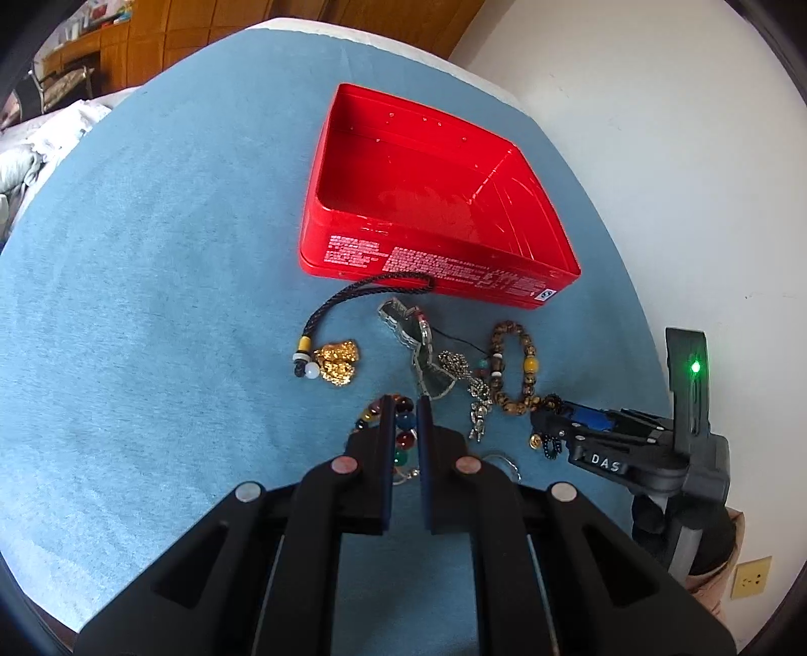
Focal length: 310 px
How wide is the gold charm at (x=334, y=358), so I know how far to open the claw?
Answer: 0.027 m
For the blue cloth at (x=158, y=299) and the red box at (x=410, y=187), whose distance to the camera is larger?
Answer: the red box
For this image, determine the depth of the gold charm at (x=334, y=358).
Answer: 0.199 m
